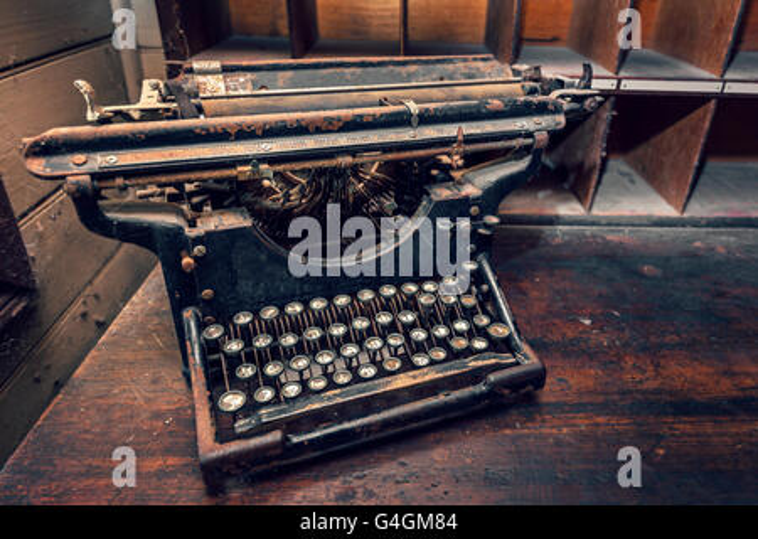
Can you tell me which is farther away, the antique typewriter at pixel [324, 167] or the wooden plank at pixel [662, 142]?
wooden plank

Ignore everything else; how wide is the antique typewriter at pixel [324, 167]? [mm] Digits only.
379

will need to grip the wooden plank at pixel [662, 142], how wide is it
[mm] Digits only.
142

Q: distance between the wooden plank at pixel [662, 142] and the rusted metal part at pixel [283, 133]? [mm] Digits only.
528

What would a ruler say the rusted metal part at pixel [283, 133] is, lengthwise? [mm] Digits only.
404

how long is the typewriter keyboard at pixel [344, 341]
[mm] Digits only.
248

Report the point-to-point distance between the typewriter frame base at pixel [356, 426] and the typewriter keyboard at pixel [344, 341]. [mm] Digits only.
100

